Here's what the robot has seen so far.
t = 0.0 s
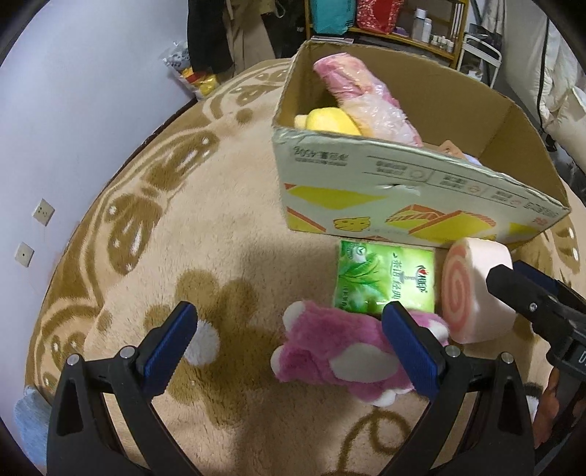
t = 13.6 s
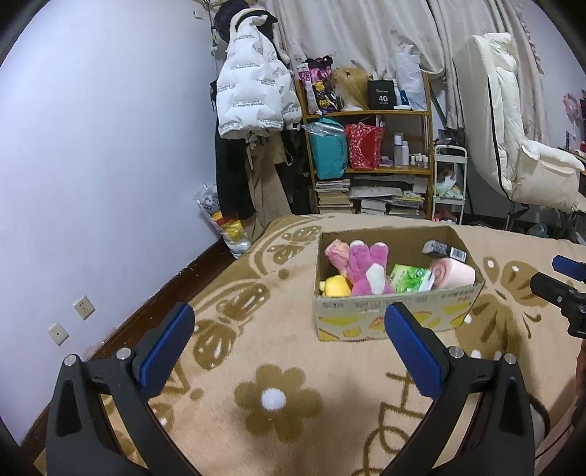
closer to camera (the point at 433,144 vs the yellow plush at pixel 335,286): the yellow plush at pixel 335,286
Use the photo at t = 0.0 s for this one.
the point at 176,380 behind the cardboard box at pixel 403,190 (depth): 24 millimetres
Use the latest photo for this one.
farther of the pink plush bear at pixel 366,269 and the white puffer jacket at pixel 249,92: the white puffer jacket
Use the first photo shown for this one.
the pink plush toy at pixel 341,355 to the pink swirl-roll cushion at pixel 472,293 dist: 101 millimetres
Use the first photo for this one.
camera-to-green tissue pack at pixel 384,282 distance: 144 millimetres
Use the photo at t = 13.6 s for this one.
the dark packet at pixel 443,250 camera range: 282 millimetres
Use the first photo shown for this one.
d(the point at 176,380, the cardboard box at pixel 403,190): 210 millimetres
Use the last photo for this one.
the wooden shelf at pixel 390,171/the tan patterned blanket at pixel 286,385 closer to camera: the tan patterned blanket
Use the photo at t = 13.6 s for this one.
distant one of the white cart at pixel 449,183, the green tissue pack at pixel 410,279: the white cart
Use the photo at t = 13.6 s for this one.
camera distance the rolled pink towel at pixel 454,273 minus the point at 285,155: -1046 millimetres
